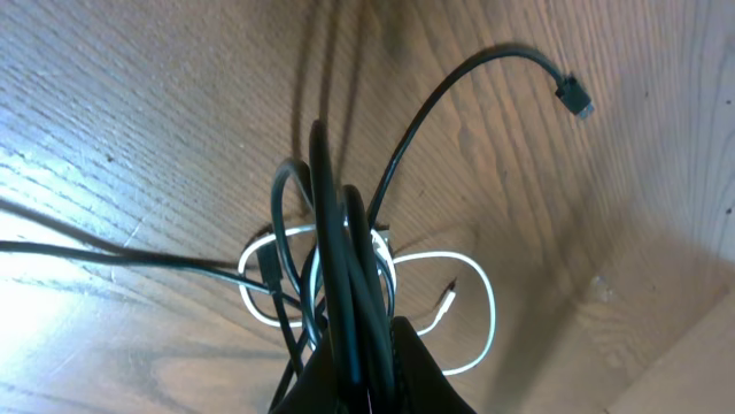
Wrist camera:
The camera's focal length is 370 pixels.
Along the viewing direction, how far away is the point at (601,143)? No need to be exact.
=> Roughly 31 cm
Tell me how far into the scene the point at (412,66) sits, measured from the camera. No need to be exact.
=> Roughly 20 cm
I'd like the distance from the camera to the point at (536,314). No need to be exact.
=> Roughly 41 cm
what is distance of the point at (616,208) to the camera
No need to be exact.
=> Roughly 37 cm
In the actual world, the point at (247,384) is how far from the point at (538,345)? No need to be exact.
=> Roughly 35 cm
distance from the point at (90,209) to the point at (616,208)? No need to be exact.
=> Roughly 43 cm
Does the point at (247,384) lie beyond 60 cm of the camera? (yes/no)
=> No
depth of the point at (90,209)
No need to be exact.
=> Roughly 16 cm
